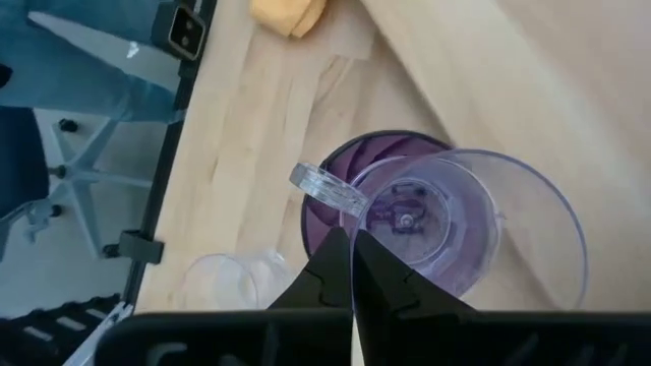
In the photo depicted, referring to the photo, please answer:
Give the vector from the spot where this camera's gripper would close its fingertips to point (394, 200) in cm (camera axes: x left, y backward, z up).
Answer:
(-2.1, -3.9, 1.2)

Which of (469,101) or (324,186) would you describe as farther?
(469,101)

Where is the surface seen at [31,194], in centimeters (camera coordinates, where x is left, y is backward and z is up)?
(79.0, -88.4, -2.5)

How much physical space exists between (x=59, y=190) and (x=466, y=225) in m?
1.524

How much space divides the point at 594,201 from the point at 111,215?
1.567m

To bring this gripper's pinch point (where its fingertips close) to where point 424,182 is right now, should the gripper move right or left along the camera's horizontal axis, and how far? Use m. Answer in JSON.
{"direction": "right", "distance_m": 0.036}

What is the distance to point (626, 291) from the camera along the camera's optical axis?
0.764 feet

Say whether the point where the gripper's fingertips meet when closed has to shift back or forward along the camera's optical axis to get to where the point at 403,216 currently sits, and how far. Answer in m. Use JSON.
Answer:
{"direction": "forward", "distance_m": 0.040}

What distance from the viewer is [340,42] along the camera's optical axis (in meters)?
0.342

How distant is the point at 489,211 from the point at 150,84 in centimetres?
111.0

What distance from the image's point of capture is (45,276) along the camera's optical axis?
1373 mm

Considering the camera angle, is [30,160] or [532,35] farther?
[30,160]

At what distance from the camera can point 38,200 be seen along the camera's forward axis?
2.945 feet

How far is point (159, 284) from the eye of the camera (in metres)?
0.376

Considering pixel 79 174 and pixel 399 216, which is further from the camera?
pixel 79 174

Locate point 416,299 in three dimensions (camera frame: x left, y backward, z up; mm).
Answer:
(-18, -62, -22)

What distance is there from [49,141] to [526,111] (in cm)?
164.3

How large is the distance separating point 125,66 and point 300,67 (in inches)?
55.02

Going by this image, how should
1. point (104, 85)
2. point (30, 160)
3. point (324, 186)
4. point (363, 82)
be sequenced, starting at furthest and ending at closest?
point (30, 160) > point (104, 85) > point (363, 82) > point (324, 186)

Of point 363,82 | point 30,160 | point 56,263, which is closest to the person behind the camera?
point 363,82

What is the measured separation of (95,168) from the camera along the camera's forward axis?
1403 mm

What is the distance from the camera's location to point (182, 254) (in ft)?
1.215

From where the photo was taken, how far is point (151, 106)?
100.4 centimetres

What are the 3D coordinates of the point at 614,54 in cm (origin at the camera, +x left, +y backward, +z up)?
(-22.0, -24.6, 9.9)

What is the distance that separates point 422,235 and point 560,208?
0.542 feet

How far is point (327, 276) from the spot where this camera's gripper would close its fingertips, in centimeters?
3.9

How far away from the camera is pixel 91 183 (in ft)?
4.211
